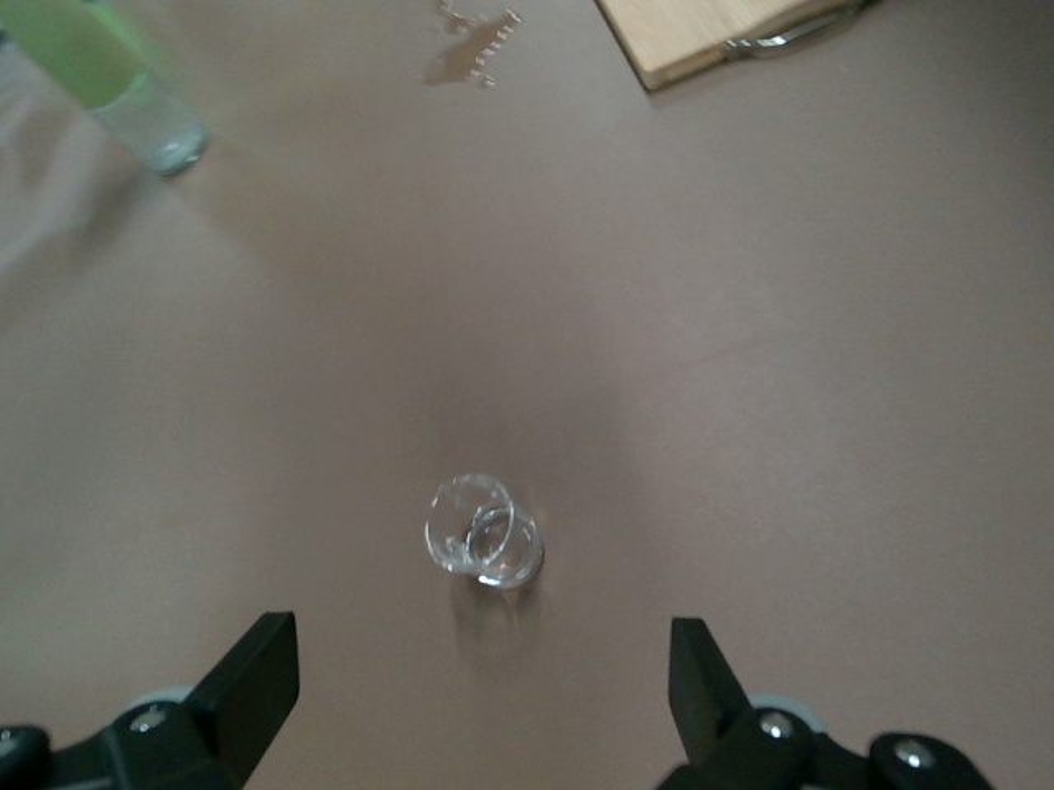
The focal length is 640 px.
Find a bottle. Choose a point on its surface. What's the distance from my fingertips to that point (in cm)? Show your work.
Where the fingertips would meet: pixel (489, 629), depth: about 16.4 cm
Bottle: pixel (78, 40), depth: about 53.4 cm
Forward = object depth - fingertip depth = 53.4 - 16.4 = 37.0 cm
Right of the fingertips: about -37.2 cm
Down from the fingertips: about -36.2 cm
Total distance = sqrt(forward^2 + right^2 + down^2) = sqrt(37.0^2 + (-37.2)^2 + (-36.2)^2) = 63.7 cm
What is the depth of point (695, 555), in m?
0.328
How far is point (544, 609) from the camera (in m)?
0.339
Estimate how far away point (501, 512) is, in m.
0.371
